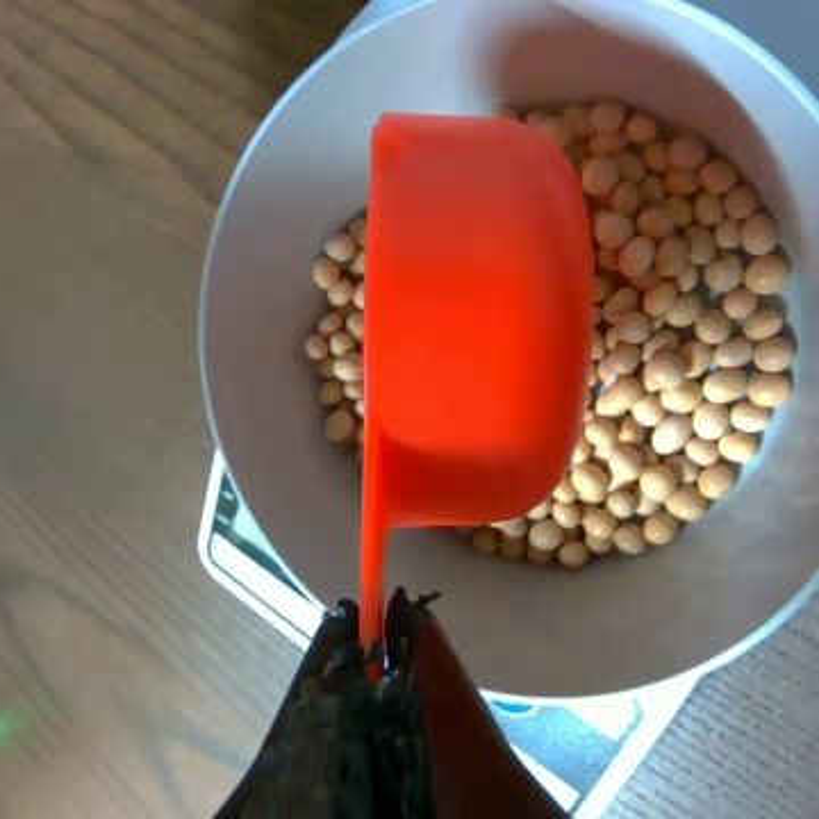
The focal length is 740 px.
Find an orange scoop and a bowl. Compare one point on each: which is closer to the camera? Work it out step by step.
Orange scoop: at (478, 317), depth ≈ 8.9 cm
Bowl: at (588, 633), depth ≈ 13.6 cm
Compare the depths: 8.9 < 13.6
Closer: orange scoop
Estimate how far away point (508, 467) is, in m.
0.094
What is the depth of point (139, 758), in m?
0.327
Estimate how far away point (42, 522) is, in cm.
33.5
